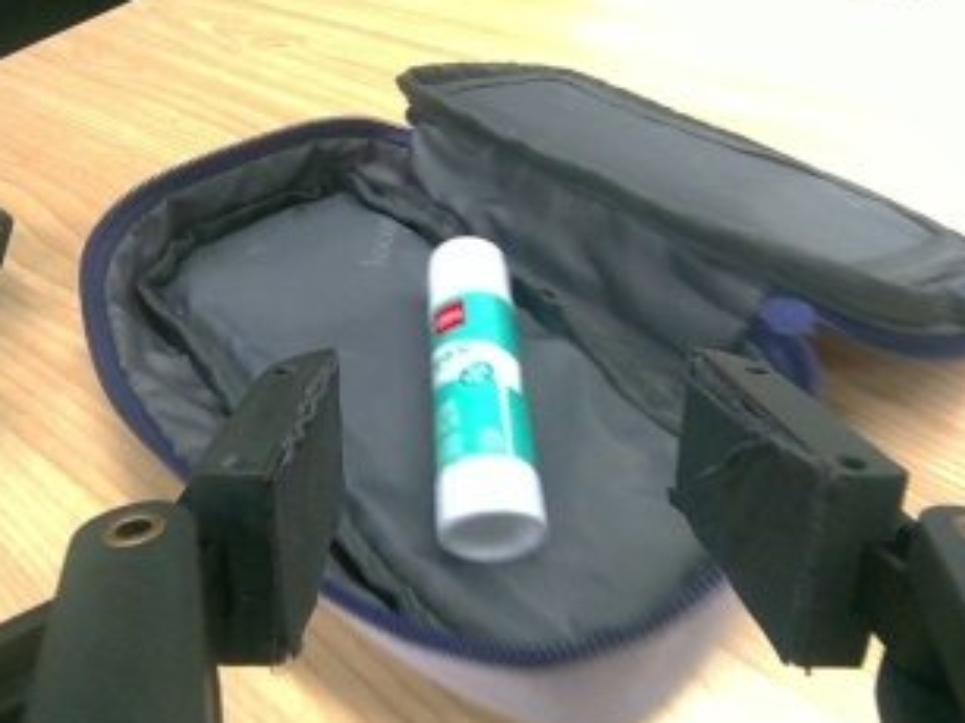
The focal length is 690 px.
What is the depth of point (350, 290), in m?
0.237
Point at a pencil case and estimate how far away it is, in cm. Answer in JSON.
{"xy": [689, 243], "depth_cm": 18.6}
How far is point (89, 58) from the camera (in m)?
0.421
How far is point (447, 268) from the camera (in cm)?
20.7
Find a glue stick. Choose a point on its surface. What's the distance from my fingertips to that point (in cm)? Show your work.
Where the fingertips would meet: pixel (508, 400), depth ≈ 11.2 cm
Glue stick: pixel (491, 498), depth ≈ 15.3 cm
Forward = object depth - fingertip depth = 15.3 - 11.2 = 4.1 cm
Right of the fingertips ≈ -0.1 cm
Down from the fingertips ≈ 2.4 cm
Distance = sqrt(forward^2 + right^2 + down^2) = sqrt(4.1^2 + (-0.1)^2 + 2.4^2) = 4.8 cm
